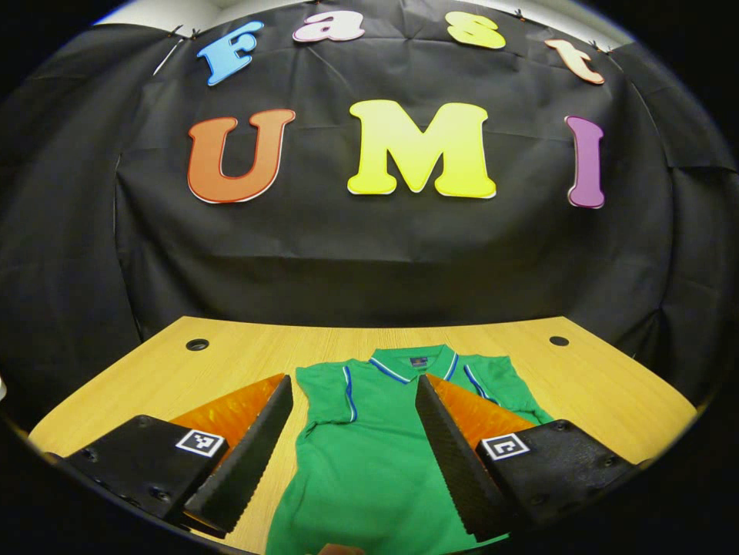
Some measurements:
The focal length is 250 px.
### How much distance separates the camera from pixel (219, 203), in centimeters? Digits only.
49.8

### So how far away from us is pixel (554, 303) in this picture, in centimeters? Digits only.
54.9

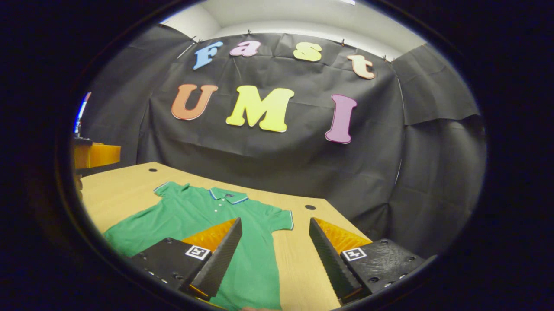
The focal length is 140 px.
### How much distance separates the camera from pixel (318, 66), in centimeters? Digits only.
67.4

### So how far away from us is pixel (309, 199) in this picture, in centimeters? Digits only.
68.9

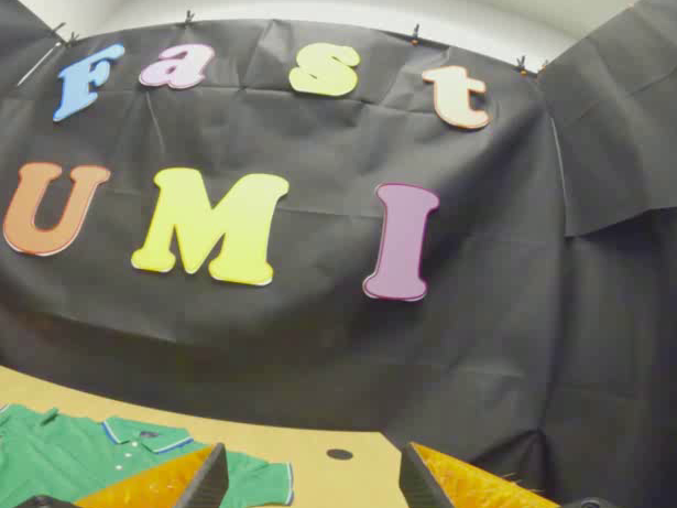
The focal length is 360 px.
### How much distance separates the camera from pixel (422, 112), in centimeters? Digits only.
91.0

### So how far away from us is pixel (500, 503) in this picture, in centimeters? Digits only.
7.6

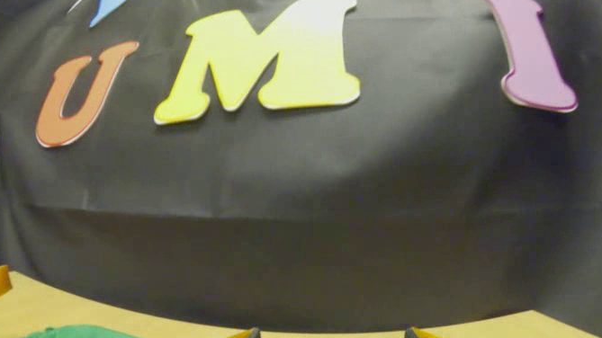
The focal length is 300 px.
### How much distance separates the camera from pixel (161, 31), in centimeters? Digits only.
52.8

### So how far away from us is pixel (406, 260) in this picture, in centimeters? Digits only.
33.6

